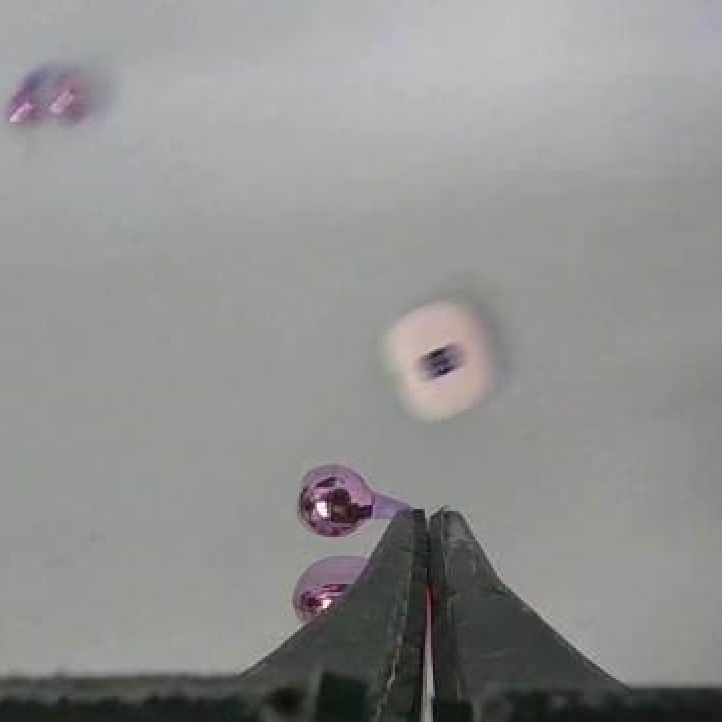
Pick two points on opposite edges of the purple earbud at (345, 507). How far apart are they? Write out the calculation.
Actual span ≈ 1.1 cm
Endpoints: (328, 535), (362, 481)
Span in pixels = √((362 − 328)² + (535 − 481)²) = 64 px
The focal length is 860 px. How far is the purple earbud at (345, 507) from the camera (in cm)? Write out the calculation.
Distance = focal length × actual span / span in pixels = 860 × 1.1 / 64 = 14.8 cm
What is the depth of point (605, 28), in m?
0.484
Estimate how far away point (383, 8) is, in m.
0.426
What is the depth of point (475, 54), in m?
0.447
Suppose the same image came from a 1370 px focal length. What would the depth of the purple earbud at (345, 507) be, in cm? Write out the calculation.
Distance = focal length × actual span / span in pixels = 1370 × 1.1 / 64 = 23.5 cm
